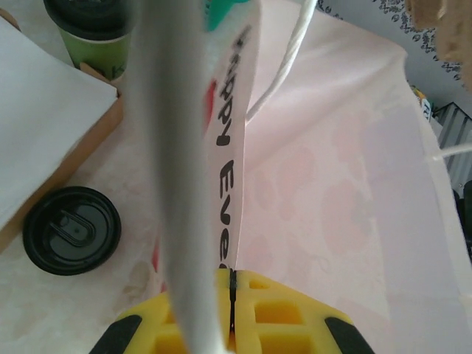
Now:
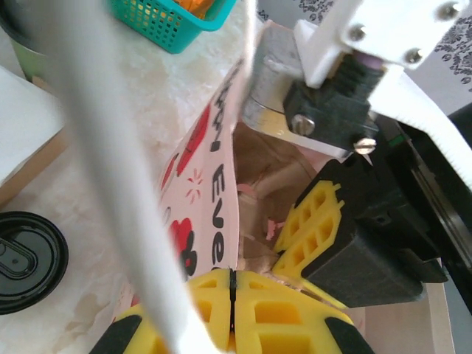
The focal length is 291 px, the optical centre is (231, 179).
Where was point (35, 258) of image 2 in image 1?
[93, 229]
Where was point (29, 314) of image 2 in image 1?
[92, 278]
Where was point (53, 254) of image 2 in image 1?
[108, 225]
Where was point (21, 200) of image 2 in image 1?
[78, 177]
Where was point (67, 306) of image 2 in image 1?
[122, 272]
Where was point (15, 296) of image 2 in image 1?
[79, 261]
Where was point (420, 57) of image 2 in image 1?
moved
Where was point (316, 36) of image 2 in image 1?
out of view
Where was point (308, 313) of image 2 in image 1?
on the gripper
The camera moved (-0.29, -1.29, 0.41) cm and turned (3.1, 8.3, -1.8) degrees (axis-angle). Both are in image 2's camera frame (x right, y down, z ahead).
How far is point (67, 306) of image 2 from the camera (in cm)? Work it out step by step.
In image 1: (122, 272)
Lens distortion: small
Corrected for the turn = (122, 272) rotated by (-3.1, -8.3, 1.8) degrees = (65, 292)
Parallax in y = 292 - 306 = -14 px
Pixels from centre = 292 - 179 = 113 px
Depth = (focal length * move down - pixels from centre * move ahead) / parallax = (291 * (-1.29) - 113 * 0.41) / (-14) = (-375.39 - 46.33) / (-14) = -421.72 / (-14) = 30.1 cm
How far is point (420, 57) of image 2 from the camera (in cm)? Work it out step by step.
In image 1: it moved, so can't triangulate
Depth by eye: about 6.4 cm
